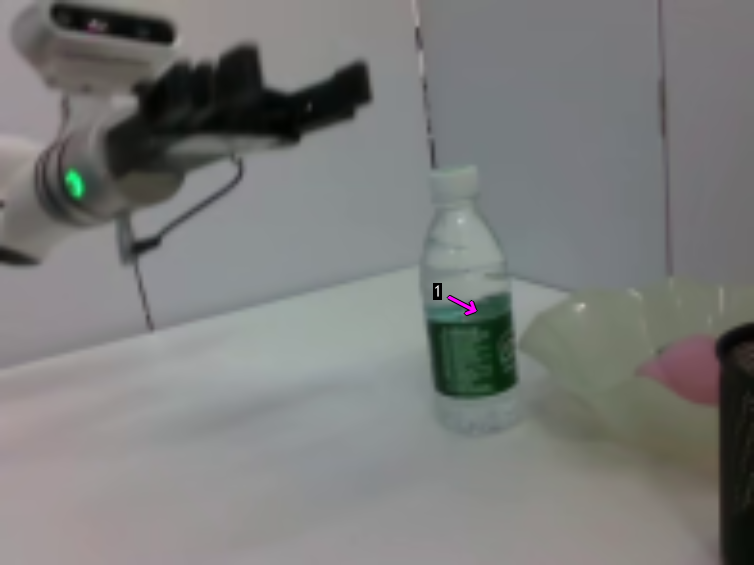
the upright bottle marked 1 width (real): 57 mm
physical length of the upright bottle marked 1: 177 mm
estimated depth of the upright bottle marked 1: 450 mm
